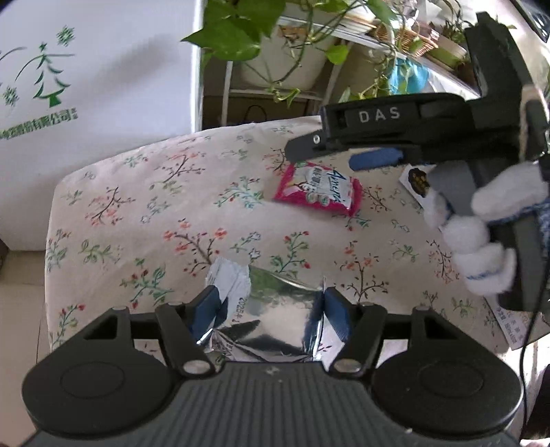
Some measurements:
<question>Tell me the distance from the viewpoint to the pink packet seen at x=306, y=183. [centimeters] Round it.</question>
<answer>25</answer>
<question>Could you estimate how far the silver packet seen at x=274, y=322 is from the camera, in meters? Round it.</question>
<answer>0.12</answer>
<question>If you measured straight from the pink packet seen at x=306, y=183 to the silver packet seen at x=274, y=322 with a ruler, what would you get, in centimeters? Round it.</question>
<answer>17</answer>
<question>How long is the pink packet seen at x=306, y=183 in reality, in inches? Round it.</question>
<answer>4</answer>
